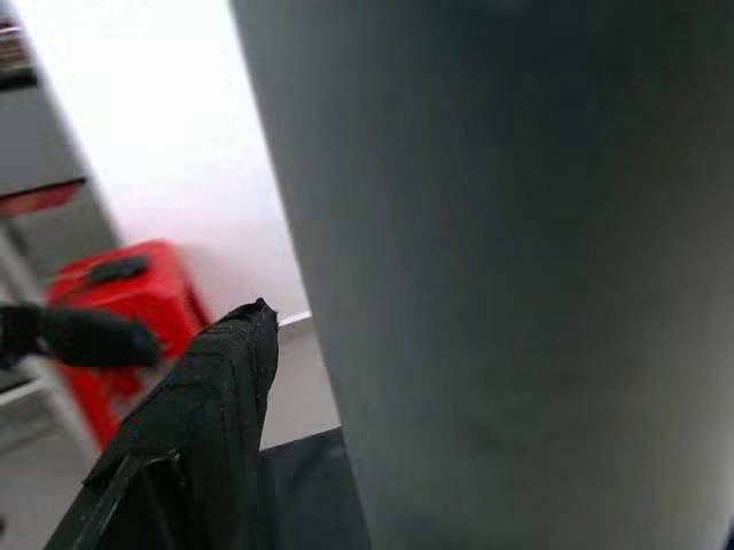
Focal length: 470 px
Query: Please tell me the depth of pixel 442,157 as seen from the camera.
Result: approx. 0.038 m
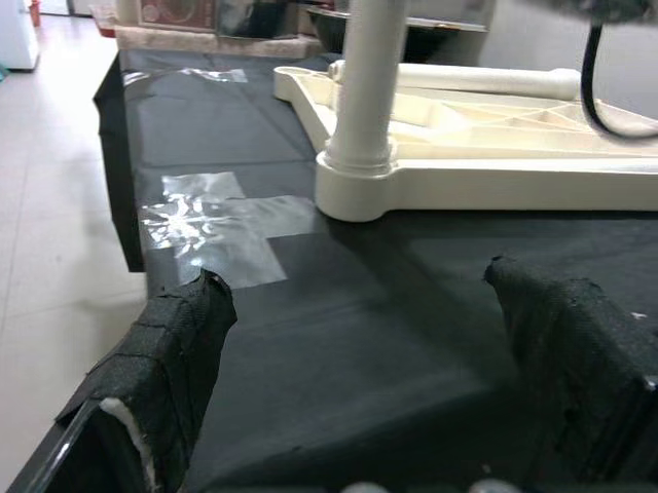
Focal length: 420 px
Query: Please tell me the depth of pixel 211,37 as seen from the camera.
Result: approx. 1.015 m
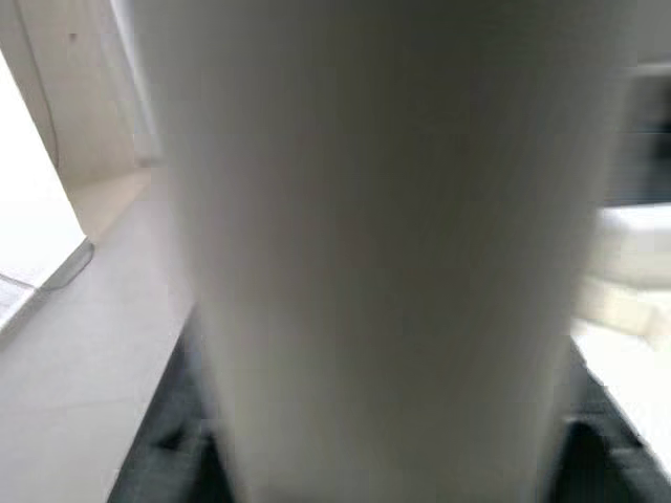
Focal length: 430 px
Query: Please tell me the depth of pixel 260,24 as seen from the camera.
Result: approx. 0.037 m
